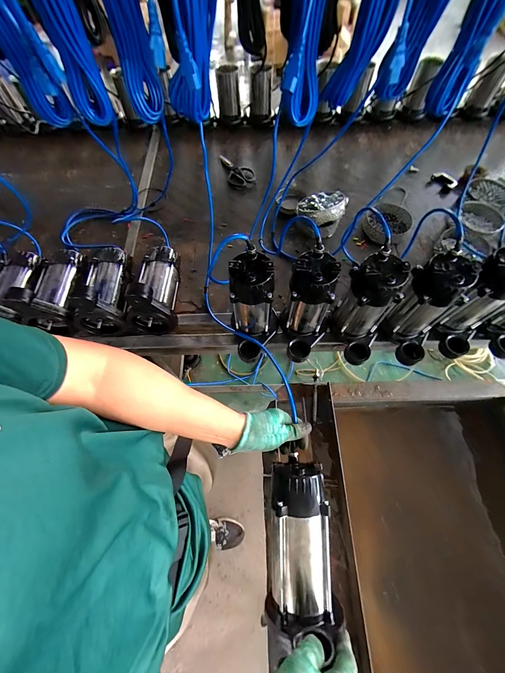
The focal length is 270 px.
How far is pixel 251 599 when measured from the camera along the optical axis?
1.079m

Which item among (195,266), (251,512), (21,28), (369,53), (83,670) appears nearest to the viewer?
(83,670)

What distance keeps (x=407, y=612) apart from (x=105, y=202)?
4.628 feet

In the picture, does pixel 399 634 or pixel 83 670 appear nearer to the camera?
pixel 83 670

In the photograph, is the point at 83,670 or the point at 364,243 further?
the point at 364,243

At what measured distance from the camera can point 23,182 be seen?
3.244ft

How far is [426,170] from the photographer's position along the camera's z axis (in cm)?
105.3

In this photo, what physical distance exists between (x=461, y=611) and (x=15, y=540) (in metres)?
0.832

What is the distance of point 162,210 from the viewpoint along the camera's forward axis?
2.978ft

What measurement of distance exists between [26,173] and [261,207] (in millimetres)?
941

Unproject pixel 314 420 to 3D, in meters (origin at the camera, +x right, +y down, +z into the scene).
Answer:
(0.138, 0.188, 0.606)

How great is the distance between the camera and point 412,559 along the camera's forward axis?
635 millimetres

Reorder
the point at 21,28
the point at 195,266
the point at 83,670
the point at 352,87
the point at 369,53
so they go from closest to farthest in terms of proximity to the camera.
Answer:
the point at 83,670 < the point at 21,28 < the point at 369,53 < the point at 352,87 < the point at 195,266

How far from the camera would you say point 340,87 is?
53.3cm

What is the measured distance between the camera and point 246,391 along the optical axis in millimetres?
1263

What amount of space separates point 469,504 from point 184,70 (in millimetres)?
1045

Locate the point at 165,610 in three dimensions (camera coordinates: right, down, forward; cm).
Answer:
(-9.8, 30.8, 30.5)

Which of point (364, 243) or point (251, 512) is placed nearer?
point (364, 243)

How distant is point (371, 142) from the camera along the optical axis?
1.084 m

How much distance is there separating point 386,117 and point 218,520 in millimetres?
1876

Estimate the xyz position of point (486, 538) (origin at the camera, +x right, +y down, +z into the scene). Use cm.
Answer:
(49.6, 42.8, 57.5)

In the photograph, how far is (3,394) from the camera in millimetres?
211

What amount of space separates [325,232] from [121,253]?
1.981ft
